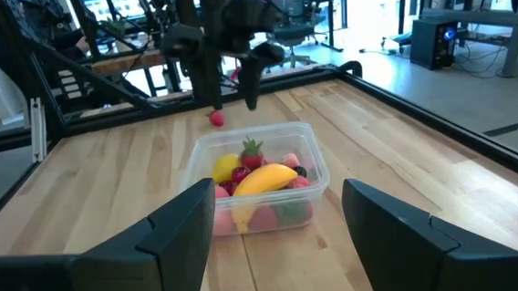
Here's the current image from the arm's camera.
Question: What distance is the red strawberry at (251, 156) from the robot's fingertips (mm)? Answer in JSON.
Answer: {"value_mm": 306}

